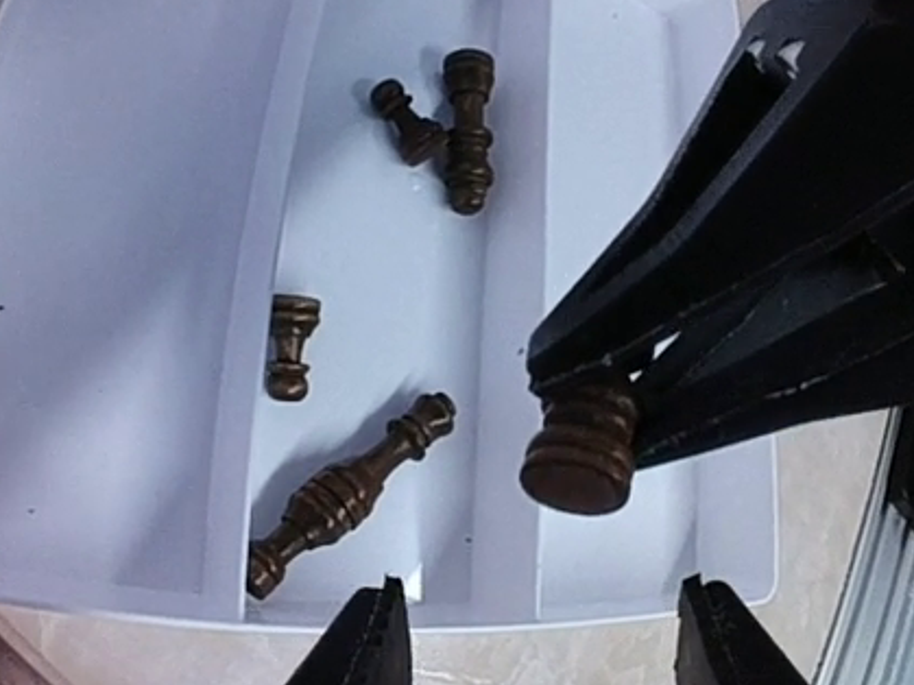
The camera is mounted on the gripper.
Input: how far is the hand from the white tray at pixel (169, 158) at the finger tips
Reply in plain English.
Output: It measures 15.8 centimeters.
